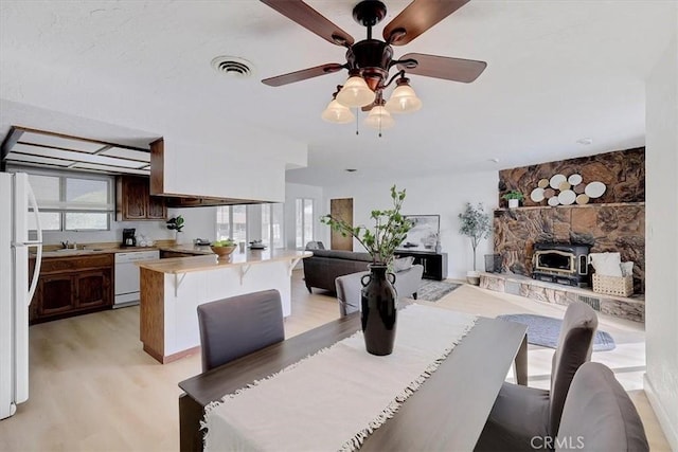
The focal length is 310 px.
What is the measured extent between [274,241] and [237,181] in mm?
4562

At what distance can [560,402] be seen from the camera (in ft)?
3.91

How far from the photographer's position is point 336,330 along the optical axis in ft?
5.33

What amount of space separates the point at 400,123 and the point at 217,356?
9.15 ft

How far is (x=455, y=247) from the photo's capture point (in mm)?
6695

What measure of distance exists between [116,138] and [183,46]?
4.61ft

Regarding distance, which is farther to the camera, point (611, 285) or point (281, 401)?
point (611, 285)

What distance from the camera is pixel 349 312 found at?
82.5 inches

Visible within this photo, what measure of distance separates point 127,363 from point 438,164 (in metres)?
5.09

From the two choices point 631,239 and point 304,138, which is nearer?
point 304,138

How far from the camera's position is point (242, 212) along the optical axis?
7.32m

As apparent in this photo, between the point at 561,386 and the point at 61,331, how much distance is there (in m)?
4.69

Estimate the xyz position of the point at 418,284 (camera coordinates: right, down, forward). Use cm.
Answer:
(132, 96, 507)

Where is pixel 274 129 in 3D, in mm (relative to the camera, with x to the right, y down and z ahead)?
(-707, -1064, 3398)

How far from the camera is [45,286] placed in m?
3.81

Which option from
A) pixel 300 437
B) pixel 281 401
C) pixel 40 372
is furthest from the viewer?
pixel 40 372

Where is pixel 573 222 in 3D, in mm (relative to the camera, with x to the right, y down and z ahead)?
(3926, -53, 5152)

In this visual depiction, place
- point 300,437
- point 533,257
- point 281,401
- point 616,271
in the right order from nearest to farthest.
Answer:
point 300,437 → point 281,401 → point 616,271 → point 533,257

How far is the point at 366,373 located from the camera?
118 centimetres

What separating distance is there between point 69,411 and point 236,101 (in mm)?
2559

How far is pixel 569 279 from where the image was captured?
494 centimetres

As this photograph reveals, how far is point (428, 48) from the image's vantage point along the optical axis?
186cm
